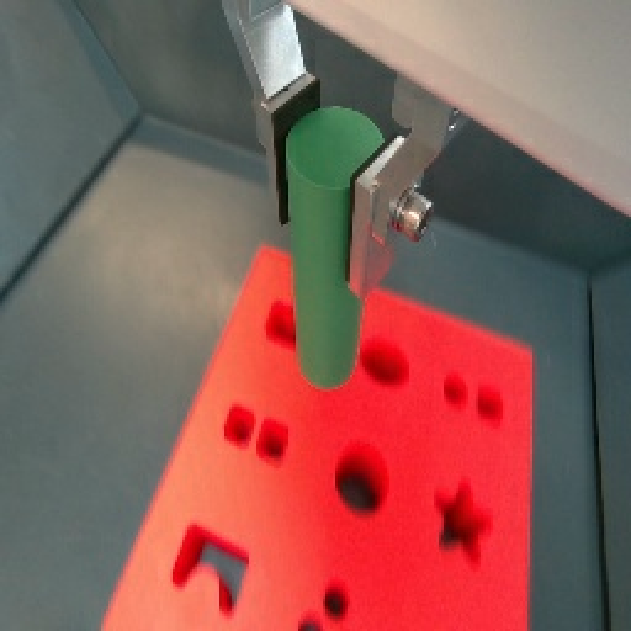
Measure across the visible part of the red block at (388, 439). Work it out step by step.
Actual size ≈ 24.1 cm
Edge pixels: (181, 439), (531, 439)
Apparent size = 531 − 181 = 350 px
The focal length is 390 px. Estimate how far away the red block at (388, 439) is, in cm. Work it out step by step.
Depth = focal length × actual size / apparent size = 390 × 24.1 / 350 = 26.9 cm
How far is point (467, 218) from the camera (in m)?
0.403
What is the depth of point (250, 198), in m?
0.427
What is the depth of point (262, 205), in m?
0.422
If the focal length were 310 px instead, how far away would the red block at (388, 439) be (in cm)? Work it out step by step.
Depth = focal length × actual size / apparent size = 310 × 24.1 / 350 = 21.3 cm
